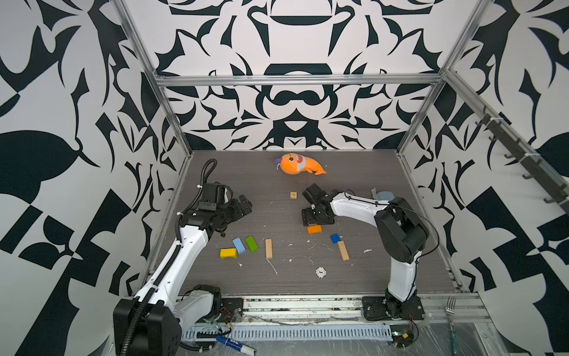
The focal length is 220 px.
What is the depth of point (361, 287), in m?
0.80
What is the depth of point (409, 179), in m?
1.17
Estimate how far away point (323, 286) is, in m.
0.81
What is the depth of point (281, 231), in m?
0.93
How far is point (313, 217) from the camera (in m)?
0.86
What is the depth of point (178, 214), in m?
0.58
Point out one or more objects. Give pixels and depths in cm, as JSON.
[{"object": "natural wood long block", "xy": [343, 249], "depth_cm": 87.7}, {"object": "white gear shaped piece", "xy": [320, 271], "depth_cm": 83.3}, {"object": "orange plush fish toy", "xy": [289, 163], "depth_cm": 106.8}]
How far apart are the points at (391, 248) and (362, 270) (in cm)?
35.2
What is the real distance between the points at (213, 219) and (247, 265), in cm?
36.5
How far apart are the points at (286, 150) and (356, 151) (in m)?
0.39
